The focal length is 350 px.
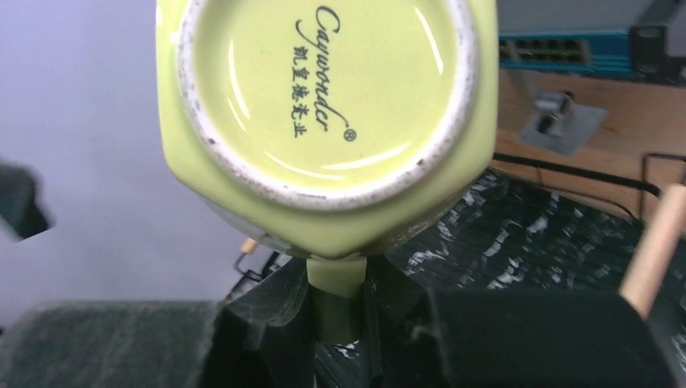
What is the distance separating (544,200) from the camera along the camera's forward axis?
21.04 inches

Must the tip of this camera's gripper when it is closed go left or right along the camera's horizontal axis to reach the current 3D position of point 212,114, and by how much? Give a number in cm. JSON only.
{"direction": "left", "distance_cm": 2.9}

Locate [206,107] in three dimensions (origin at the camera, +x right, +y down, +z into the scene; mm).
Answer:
(-32, -21, 81)

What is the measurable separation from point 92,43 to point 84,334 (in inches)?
24.76

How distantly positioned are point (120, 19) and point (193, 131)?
0.578 m

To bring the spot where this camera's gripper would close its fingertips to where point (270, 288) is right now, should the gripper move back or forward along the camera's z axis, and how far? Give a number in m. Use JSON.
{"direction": "back", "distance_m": 0.054}

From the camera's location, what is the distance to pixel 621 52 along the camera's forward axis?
25.2cm

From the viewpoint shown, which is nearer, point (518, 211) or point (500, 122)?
point (518, 211)

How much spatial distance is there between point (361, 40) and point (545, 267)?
1.644ft

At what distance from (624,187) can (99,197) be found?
79.6cm

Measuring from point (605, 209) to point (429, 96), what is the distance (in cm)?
51.6

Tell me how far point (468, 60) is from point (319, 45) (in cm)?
3.6

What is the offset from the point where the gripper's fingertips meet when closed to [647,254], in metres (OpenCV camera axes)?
(0.232, 0.024, 0.114)

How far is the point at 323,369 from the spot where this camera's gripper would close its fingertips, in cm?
50.5

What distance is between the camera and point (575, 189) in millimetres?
508

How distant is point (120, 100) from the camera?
0.549 meters

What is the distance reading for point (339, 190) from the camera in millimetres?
83

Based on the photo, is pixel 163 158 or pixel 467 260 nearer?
pixel 467 260

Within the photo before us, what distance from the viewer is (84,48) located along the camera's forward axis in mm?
502

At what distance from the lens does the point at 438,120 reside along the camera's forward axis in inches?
3.36

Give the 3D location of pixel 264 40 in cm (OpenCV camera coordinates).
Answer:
(-1.9, -3.8, 8.3)

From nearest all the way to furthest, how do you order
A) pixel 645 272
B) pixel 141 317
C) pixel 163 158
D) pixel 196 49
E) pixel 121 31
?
pixel 141 317, pixel 196 49, pixel 645 272, pixel 121 31, pixel 163 158

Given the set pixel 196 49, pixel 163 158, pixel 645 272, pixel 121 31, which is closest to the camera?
pixel 196 49

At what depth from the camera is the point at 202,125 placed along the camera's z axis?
80 mm

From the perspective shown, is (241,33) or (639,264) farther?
(639,264)

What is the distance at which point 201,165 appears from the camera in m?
0.085

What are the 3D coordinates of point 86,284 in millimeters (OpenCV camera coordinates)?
(-455, 154, 615)
